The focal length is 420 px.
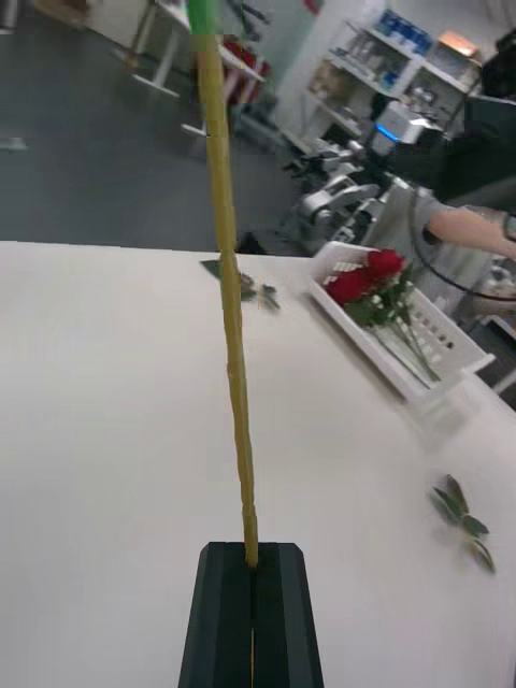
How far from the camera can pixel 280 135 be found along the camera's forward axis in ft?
18.491

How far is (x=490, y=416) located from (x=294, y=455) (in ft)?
2.206

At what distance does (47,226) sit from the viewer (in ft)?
6.241

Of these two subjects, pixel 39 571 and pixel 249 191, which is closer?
pixel 39 571

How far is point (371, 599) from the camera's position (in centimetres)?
41.9

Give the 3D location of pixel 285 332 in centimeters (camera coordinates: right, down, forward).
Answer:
(5.1, -2.0, 72.2)

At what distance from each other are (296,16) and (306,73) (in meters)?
0.633

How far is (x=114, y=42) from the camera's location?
186.20 inches

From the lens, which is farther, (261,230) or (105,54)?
(105,54)

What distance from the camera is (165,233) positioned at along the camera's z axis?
8.057ft

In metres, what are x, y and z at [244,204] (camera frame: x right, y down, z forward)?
(-0.091, -1.147, 3.458)

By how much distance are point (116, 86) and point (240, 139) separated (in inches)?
61.44

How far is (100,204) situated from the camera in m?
2.288

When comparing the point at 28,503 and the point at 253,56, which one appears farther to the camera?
the point at 253,56

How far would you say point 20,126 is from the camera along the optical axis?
2434 millimetres

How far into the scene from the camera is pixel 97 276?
21.88 inches

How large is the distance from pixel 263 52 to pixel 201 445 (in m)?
6.267
